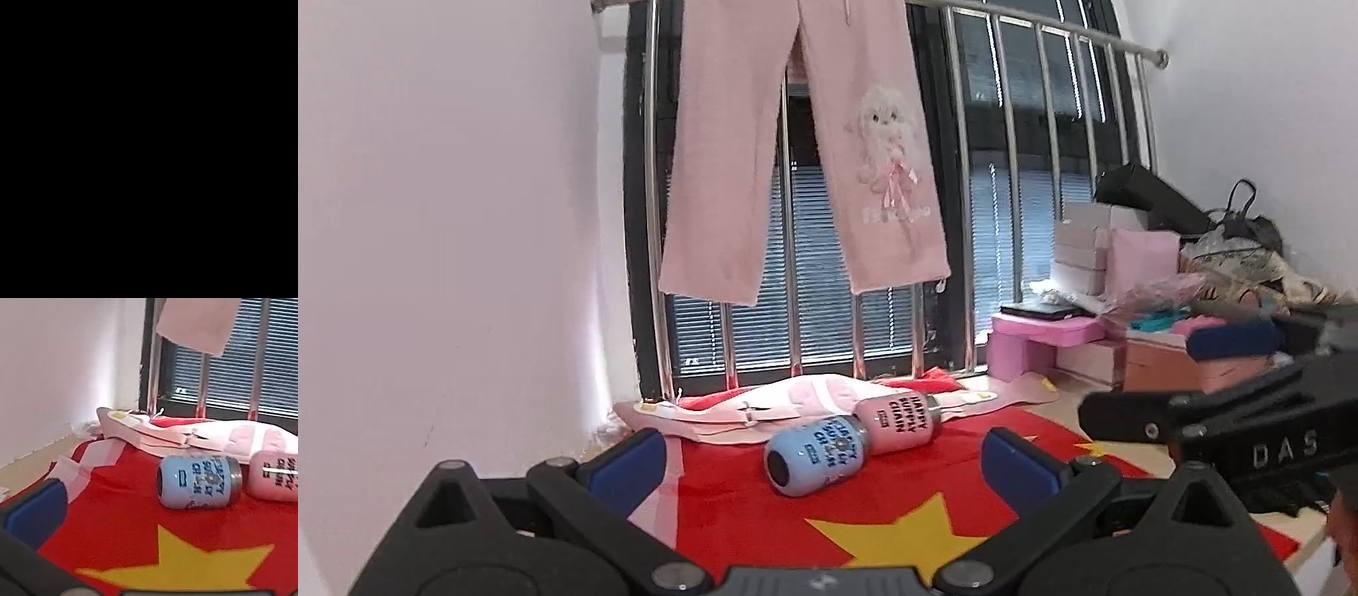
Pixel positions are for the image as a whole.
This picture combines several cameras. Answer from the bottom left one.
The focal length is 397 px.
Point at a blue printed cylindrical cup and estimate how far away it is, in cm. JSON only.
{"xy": [198, 482], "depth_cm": 56.6}
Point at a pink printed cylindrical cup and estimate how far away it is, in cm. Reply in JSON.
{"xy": [284, 477], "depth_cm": 61.0}
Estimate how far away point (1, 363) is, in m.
0.63
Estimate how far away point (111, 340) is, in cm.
105.2
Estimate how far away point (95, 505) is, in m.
0.56
